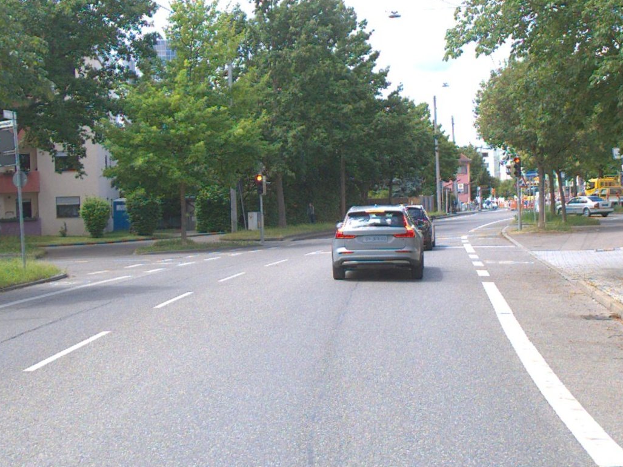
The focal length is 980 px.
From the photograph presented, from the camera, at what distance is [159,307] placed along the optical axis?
15.5 meters

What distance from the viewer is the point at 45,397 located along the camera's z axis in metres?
8.05

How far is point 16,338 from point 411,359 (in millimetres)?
5300

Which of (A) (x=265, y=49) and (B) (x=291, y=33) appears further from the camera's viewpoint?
(A) (x=265, y=49)

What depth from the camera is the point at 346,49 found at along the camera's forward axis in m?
57.8

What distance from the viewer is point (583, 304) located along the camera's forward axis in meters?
15.4

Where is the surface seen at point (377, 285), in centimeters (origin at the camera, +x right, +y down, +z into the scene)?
(122, 92, 1816)

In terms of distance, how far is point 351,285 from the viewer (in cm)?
1829

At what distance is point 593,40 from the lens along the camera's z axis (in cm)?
2217

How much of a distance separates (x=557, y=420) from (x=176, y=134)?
35.2 metres

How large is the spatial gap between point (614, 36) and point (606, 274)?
487 centimetres

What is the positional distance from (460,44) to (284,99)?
3333 centimetres

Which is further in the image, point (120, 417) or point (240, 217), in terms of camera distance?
point (240, 217)

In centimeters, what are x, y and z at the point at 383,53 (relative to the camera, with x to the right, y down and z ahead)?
(504, -1194, 6788)

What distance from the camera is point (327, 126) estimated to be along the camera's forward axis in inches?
2280

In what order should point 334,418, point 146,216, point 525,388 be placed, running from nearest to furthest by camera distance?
point 334,418 → point 525,388 → point 146,216

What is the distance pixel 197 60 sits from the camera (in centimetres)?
4514

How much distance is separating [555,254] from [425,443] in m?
22.1

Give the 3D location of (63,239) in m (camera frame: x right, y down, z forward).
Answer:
(-14.42, 0.33, 57.01)

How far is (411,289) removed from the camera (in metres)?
17.8

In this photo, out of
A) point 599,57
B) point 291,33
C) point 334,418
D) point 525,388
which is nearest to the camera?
point 334,418

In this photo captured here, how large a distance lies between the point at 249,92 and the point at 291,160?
47.9 feet

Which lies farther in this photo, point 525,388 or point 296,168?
point 296,168
